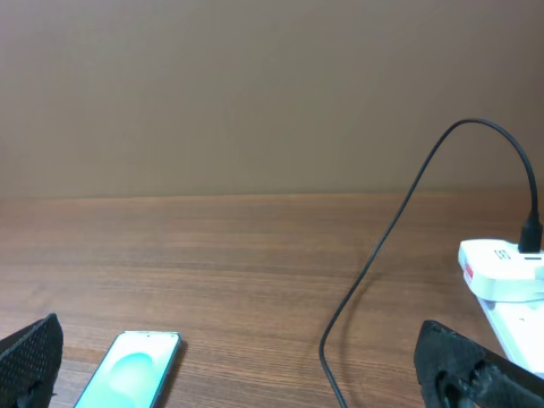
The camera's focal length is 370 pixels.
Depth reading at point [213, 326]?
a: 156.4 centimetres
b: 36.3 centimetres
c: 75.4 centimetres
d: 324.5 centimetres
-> b
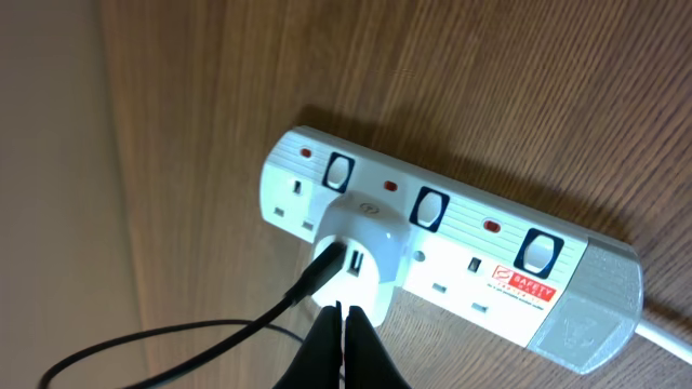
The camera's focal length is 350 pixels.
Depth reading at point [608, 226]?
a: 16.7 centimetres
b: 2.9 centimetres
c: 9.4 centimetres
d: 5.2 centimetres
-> a
